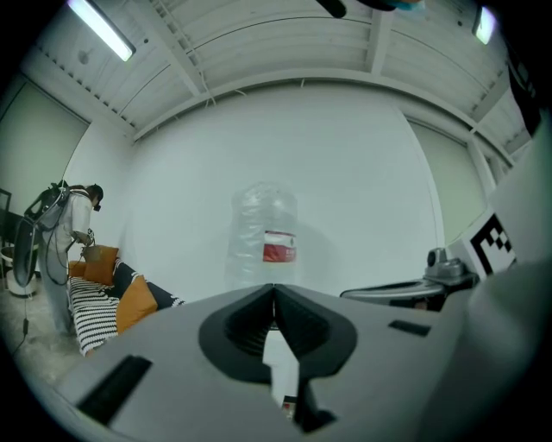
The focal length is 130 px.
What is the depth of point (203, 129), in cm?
110.4
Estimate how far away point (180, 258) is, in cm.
80.9
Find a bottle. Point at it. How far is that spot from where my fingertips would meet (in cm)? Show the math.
Where the fingertips would meet: at (283, 280), depth ~ 11.0 cm
Bottle: at (263, 230), depth ~ 41.0 cm
Forward = object depth - fingertip depth = 41.0 - 11.0 = 30.0 cm
Right of the fingertips ~ -4.4 cm
Down from the fingertips ~ -2.2 cm
Total distance = sqrt(forward**2 + right**2 + down**2) = sqrt(30.0**2 + (-4.4)**2 + (-2.2)**2) = 30.4 cm
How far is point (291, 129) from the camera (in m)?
0.851
